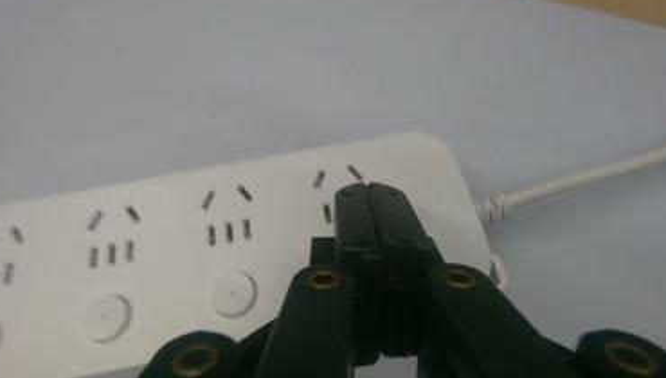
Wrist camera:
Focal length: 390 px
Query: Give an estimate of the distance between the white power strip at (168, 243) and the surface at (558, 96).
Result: 0.206 meters
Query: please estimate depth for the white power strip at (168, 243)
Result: 0.143 meters
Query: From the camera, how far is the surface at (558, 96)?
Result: 0.210 meters
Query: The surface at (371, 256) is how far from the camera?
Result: 0.076 meters
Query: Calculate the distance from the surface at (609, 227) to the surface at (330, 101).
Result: 0.144 meters
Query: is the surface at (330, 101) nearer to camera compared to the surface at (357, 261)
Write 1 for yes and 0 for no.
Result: 0
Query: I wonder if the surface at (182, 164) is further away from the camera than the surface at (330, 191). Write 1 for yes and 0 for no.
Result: 1
